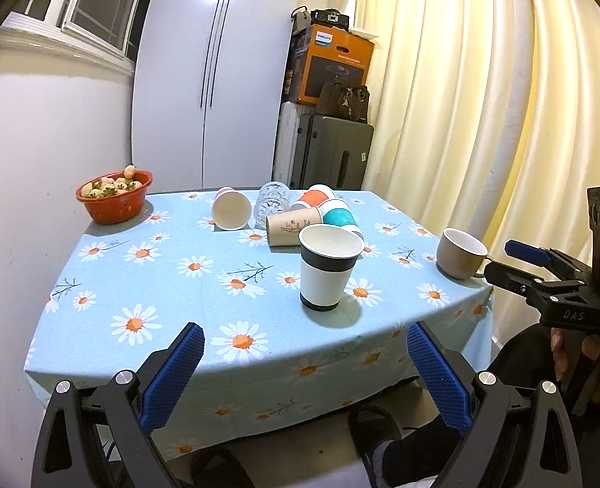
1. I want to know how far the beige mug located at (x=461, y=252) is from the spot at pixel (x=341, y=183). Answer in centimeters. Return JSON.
{"answer_cm": 113.8}
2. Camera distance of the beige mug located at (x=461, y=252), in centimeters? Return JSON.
{"answer_cm": 38.8}
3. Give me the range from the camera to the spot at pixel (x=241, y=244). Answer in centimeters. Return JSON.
{"answer_cm": 42.8}
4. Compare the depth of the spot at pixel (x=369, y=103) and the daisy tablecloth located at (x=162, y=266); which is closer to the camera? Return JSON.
{"answer": "daisy tablecloth located at (x=162, y=266)"}
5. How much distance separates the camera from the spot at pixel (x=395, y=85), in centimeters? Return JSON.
{"answer_cm": 114.5}
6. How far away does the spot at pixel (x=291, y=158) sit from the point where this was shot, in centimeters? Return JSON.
{"answer_cm": 160.8}
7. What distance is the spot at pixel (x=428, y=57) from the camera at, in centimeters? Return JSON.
{"answer_cm": 90.3}
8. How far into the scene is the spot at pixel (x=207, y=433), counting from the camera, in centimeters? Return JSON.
{"answer_cm": 28.2}
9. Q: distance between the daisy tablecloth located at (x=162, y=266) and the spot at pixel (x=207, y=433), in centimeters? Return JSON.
{"answer_cm": 26.2}
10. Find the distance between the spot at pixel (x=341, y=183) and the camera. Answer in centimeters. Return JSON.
{"answer_cm": 146.3}
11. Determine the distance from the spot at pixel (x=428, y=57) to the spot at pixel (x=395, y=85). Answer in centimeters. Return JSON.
{"answer_cm": 27.5}
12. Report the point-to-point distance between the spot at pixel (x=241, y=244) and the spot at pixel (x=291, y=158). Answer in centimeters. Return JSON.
{"answer_cm": 130.9}
